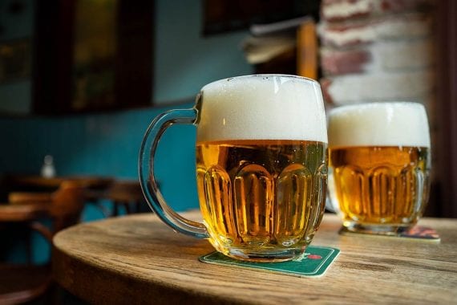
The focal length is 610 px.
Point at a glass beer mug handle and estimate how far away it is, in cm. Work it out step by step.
Position in the image: (150, 176)
Endpoints: (158, 116), (174, 229)
Span in the image = sqrt((174 - 158)^2 + (229 - 116)^2) = 114 px
Real span: about 8.5 cm
Distance = focal length * real span / span in the image = 610 * 8.5 / 114 = 45.5 cm
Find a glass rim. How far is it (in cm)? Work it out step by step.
Position in the image: (264, 76)
Endpoints: (200, 89), (317, 81)
Span in the image = sqrt((317 - 200)^2 + (89 - 81)^2) = 117 px
Real span: about 8.6 cm
Distance = focal length * real span / span in the image = 610 * 8.6 / 117 = 44.8 cm
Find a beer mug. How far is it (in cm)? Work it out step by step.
Position in the image: (251, 166)
Endpoints: (240, 258), (262, 75)
Span in the image = sqrt((262 - 240)^2 + (258 - 75)^2) = 184 px
Real span: about 13.2 cm
Distance = focal length * real span / span in the image = 610 * 13.2 / 184 = 43.8 cm
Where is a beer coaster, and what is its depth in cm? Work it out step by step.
Position in the image: (293, 268)
Endpoints: (200, 260), (333, 260)
Span in the image = 333 - 200 = 133 px
Real span: about 9.2 cm
Distance = focal length * real span / span in the image = 610 * 9.2 / 133 = 42.2 cm
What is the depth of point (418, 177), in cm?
55.5
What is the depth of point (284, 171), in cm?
43.4
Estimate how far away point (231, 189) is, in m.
0.44
